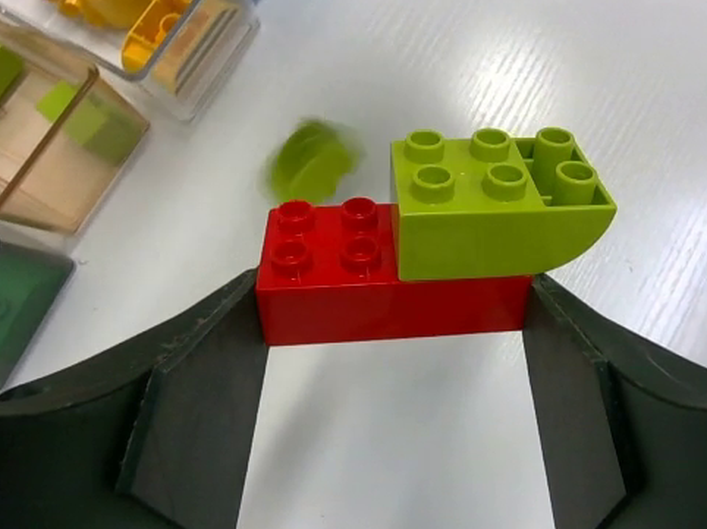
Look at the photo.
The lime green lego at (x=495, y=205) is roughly five centimetres across.
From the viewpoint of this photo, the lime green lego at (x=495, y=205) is twelve centimetres away.
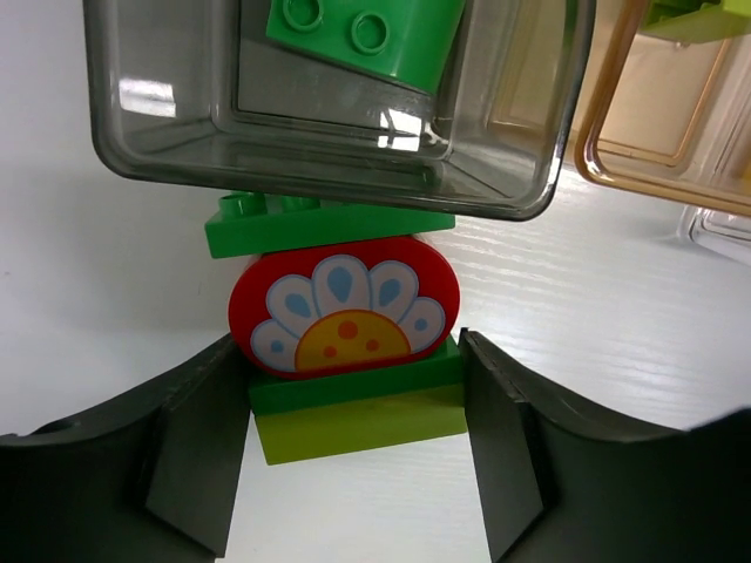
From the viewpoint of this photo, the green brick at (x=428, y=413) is thirteen centimetres away.
